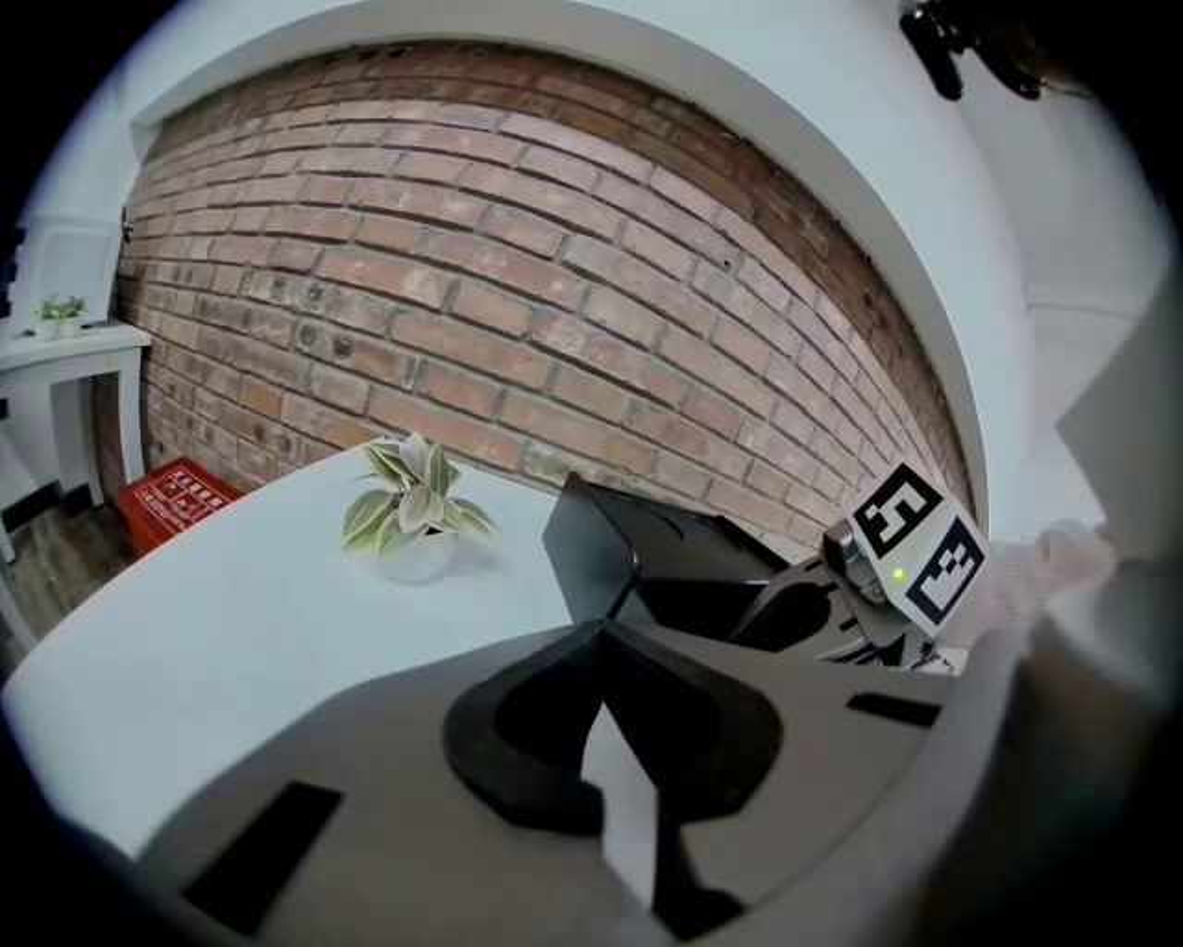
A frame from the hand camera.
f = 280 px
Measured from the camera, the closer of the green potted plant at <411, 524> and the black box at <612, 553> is the green potted plant.
